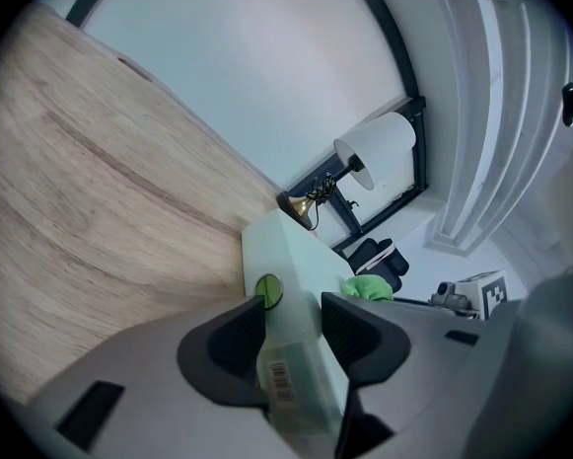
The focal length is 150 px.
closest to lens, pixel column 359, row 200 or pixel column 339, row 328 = pixel column 339, row 328
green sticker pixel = column 269, row 288
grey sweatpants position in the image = not found
